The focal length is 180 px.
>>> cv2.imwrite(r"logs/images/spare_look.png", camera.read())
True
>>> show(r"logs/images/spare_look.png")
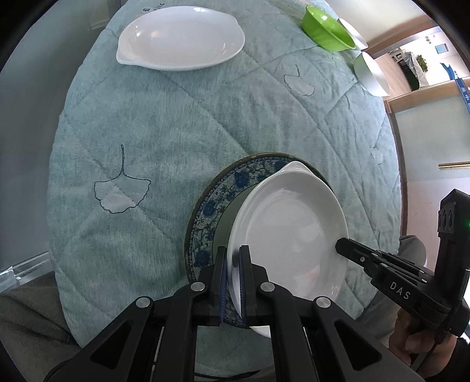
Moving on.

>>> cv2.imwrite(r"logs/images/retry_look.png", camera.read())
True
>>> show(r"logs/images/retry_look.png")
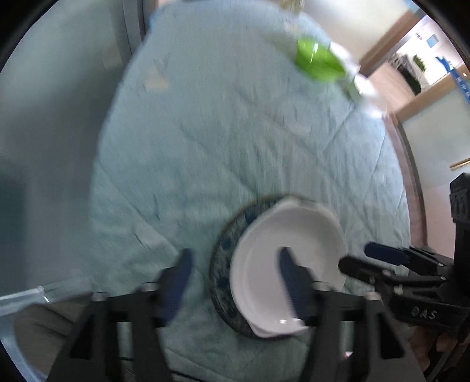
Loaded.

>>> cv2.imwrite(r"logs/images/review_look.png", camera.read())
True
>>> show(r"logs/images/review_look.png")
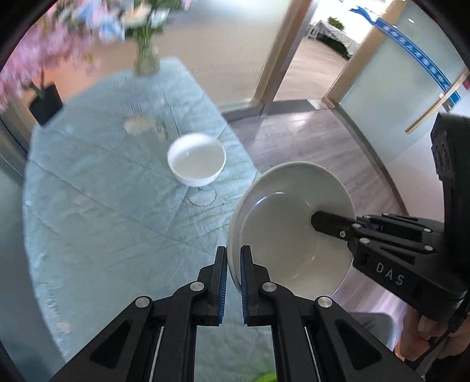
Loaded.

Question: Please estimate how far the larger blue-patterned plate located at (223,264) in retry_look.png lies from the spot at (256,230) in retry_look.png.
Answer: Roughly 2.2 inches.

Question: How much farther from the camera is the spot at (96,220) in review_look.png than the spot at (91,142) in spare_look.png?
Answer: 6.0 inches.

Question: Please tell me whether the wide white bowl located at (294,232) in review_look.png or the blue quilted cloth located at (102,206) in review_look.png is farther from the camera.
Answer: The blue quilted cloth.

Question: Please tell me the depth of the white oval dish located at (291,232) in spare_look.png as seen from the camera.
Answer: Roughly 6.8 inches.

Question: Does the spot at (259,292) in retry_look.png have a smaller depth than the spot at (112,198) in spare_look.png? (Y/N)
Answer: N.

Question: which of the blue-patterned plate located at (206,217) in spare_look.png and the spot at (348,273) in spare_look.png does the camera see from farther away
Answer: The spot at (348,273) in spare_look.png.

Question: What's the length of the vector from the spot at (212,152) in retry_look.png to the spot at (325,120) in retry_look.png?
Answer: Roughly 9.2 inches.

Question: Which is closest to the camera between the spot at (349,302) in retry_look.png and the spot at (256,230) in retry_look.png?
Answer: The spot at (349,302) in retry_look.png.

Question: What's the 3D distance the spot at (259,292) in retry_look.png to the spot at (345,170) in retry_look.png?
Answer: Roughly 9.7 inches.

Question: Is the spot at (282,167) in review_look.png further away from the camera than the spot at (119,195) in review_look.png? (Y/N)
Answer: N.

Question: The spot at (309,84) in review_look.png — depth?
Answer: Roughly 60.3 inches.

